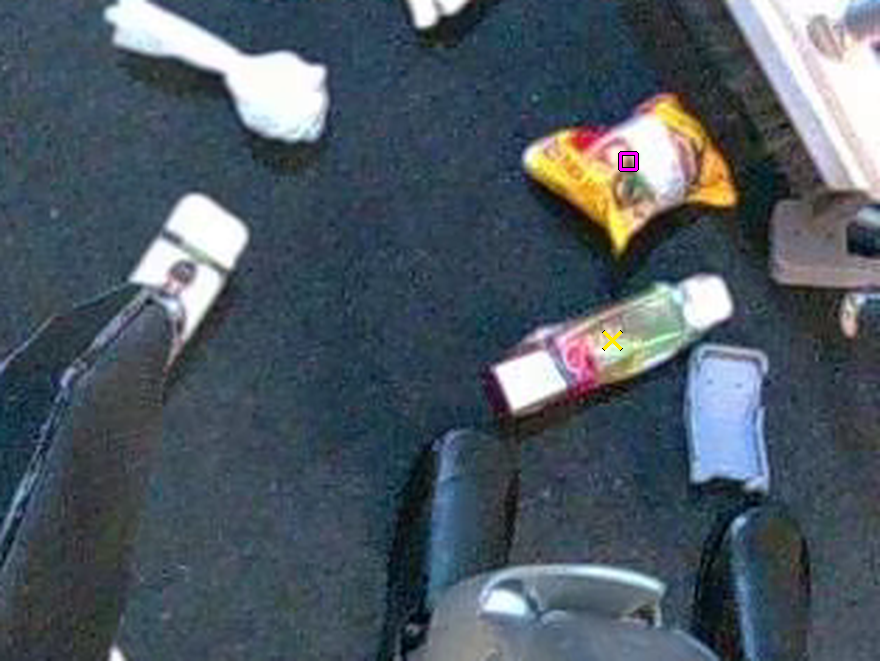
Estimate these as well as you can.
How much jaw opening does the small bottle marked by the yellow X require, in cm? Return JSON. {"value_cm": 4.6}
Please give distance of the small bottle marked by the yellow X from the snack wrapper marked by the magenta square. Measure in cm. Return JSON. {"value_cm": 11.0}
